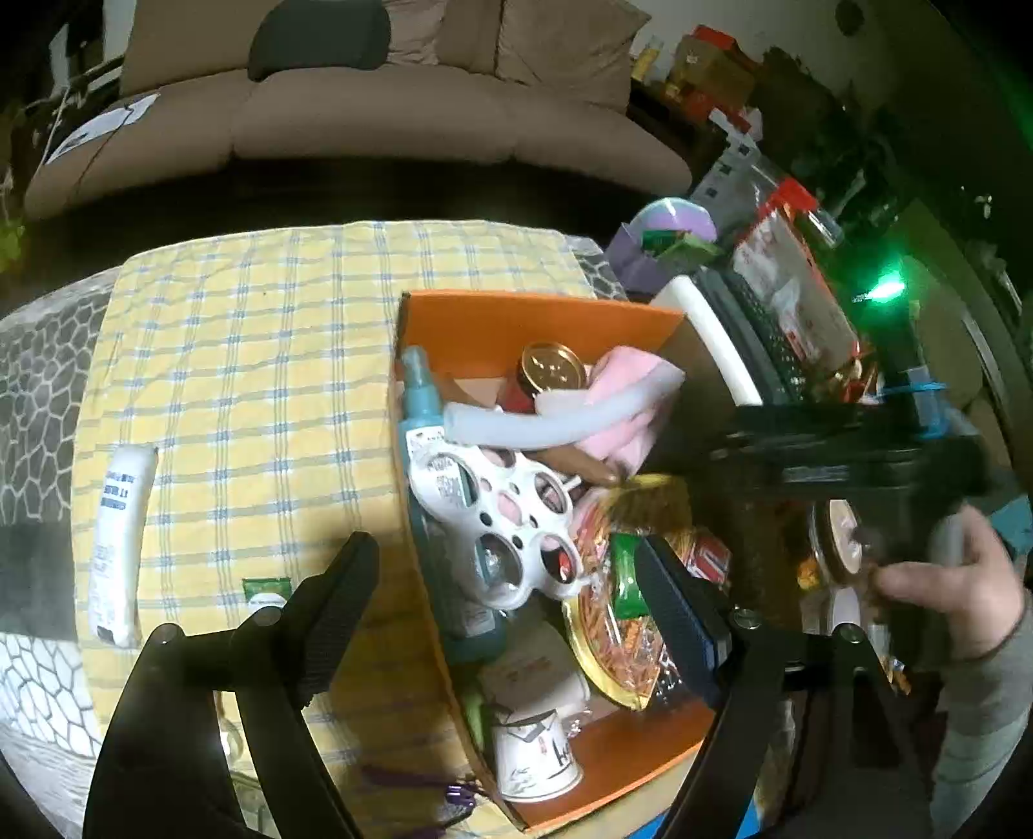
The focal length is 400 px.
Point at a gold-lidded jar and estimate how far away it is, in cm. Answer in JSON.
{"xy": [552, 370], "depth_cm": 26.7}
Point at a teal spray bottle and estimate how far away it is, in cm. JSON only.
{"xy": [420, 413], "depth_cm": 20.3}
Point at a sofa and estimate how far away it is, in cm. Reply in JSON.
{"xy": [363, 117], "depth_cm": 56.9}
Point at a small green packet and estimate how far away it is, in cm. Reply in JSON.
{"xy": [265, 590], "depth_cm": 19.9}
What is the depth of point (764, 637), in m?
0.062
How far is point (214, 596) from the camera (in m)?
0.184
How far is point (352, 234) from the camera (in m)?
0.350
